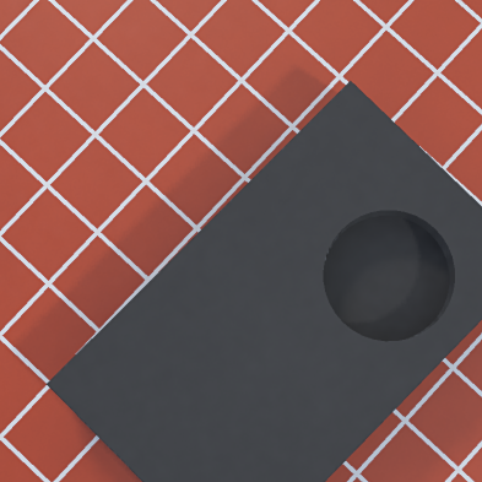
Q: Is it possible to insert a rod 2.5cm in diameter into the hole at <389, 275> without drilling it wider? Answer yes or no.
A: yes
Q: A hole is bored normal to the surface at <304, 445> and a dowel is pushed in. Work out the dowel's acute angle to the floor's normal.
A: around 0 deg
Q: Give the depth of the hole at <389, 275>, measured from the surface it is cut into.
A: around 1.0cm
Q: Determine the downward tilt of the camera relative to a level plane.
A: around 81 deg
